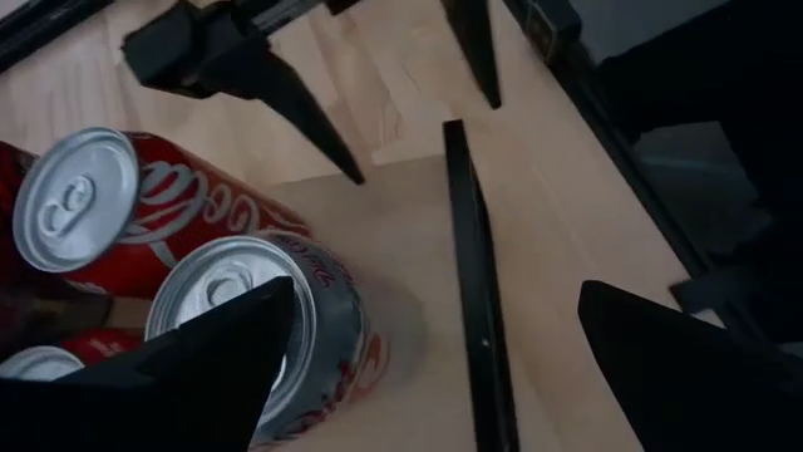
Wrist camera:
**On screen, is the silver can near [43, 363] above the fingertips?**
No

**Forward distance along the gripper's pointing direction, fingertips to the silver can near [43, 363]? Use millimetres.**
Around 6 mm

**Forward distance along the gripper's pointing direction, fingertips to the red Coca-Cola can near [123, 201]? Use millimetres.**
Around 29 mm

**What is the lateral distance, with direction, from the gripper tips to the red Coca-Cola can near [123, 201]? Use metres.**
Left: 0.101 m

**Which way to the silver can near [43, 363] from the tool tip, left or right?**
Left

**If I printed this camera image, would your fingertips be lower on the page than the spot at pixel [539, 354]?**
No

